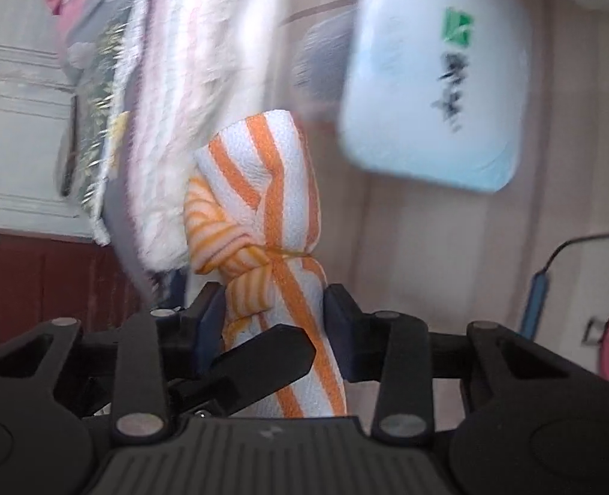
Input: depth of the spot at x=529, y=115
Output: 0.125 m
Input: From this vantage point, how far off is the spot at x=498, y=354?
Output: 0.078 m
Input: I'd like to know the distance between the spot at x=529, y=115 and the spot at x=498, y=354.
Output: 0.085 m
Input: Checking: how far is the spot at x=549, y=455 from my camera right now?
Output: 0.051 m
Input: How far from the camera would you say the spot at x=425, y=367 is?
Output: 0.076 m
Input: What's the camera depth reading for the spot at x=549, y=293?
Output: 0.119 m
